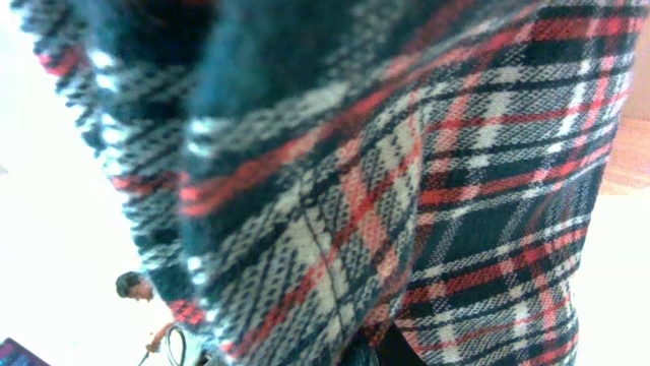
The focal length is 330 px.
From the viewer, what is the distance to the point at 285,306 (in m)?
0.066
